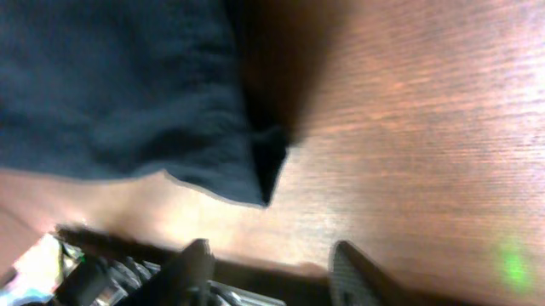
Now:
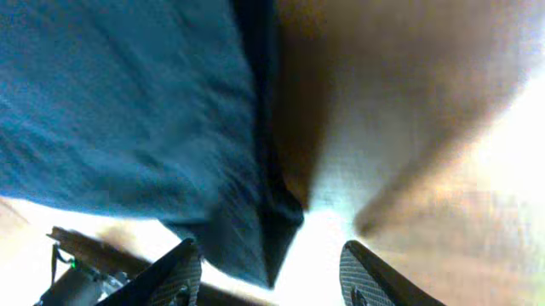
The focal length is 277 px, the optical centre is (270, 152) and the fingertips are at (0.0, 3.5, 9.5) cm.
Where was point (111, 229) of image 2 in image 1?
[114, 215]
